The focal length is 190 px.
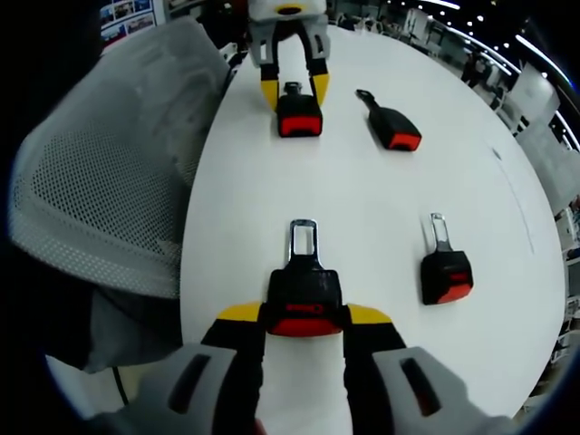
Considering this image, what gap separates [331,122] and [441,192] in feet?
0.542

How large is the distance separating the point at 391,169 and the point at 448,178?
9.6 cm

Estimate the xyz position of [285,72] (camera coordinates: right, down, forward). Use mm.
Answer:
(-21, -299, 298)

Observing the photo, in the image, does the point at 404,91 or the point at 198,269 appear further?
the point at 404,91

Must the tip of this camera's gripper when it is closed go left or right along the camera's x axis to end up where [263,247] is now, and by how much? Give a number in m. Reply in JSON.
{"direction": "left", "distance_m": 0.031}

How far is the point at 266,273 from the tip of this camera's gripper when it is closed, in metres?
0.039

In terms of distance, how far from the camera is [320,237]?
157mm

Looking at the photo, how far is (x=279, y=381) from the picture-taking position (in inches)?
4.23

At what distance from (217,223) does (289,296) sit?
0.091 meters

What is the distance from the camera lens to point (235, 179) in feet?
0.590

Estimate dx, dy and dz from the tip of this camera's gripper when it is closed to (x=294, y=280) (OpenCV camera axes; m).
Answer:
(-0.005, -0.022, 0.002)

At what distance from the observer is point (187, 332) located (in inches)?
4.70

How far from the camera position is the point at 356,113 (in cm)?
23.5

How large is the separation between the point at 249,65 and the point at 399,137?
37.2 centimetres

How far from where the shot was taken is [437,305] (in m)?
0.130

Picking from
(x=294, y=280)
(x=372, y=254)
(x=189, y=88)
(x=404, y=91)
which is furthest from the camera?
(x=404, y=91)

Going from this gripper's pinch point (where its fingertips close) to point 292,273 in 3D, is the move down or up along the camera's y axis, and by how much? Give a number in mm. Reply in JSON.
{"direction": "up", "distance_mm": 26}

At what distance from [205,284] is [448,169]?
319 millimetres

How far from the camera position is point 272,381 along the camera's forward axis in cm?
10.7

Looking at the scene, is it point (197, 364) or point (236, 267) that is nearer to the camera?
point (197, 364)

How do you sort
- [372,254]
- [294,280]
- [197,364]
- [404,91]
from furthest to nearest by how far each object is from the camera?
[404,91] → [372,254] → [294,280] → [197,364]

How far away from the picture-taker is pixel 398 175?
0.618ft

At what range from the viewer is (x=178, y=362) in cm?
4.5

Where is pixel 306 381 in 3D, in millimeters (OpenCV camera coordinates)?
(8, 121, 108)

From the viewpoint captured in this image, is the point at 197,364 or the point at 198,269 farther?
the point at 198,269

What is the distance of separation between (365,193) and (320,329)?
12.8cm

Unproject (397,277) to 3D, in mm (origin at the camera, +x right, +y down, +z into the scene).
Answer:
(86, 48, 143)
